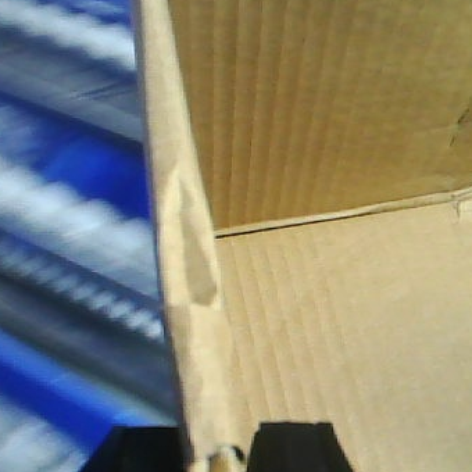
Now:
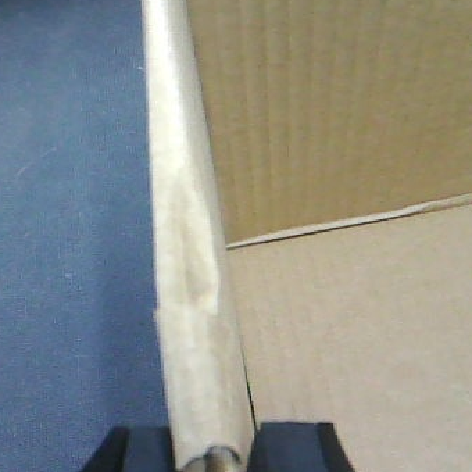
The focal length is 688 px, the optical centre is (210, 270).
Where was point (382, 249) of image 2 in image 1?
[340, 251]
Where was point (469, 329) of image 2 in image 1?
[423, 331]
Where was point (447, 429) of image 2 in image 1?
[402, 429]
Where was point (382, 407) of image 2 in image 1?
[340, 408]
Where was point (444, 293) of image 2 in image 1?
[399, 295]
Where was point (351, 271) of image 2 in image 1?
[310, 272]
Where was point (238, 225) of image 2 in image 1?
hidden
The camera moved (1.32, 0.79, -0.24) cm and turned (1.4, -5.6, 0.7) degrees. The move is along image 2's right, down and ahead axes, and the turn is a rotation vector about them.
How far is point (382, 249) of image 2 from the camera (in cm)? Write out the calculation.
In image 1: (340, 251)
Lens distortion: small
Corrected for the turn = (340, 251) rotated by (-1.4, 5.6, -0.7) degrees = (411, 266)
Disparity in x = 411 - 382 = 29 px
Pixels from centre = 411 - 210 = 201 px
Depth = (focal length * move right - pixels from centre * move ahead) / disparity = (688 * 1.32 - 201 * (-0.24)) / 29 = (908.16 - (-48.24)) / 29 = 956.4 / 29 = 33.0 cm
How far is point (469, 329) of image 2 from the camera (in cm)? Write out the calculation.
In image 1: (423, 331)
Lens distortion: small
Corrected for the turn = (423, 331) rotated by (-1.4, 5.6, -0.7) degrees = (501, 347)
Disparity in x = 501 - 469 = 32 px
Pixels from centre = 501 - 210 = 291 px
Depth = (focal length * move right - pixels from centre * move ahead) / disparity = (688 * 1.32 - 291 * (-0.24)) / 32 = (908.16 - (-69.84)) / 32 = 978 / 32 = 30.6 cm
